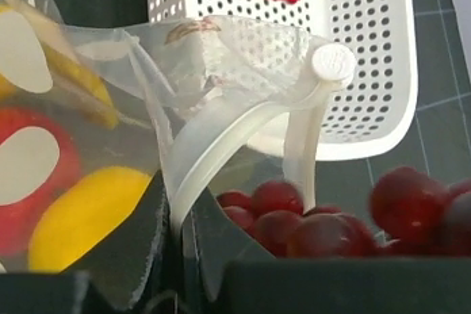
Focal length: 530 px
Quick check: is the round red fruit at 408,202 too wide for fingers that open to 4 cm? no
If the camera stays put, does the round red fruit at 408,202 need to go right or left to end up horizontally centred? left
